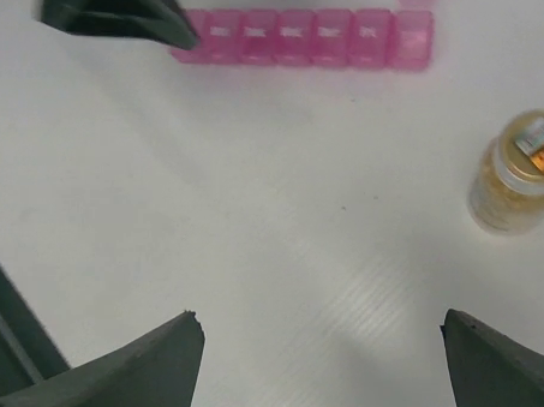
The lateral offset of the bottle from the gripper fingertips is 10 centimeters right.
The along-axis distance from the fingertips to the pink pill organizer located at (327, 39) works out to 26 centimeters.
The approach depth from the fingertips to the bottle is about 10 centimeters.
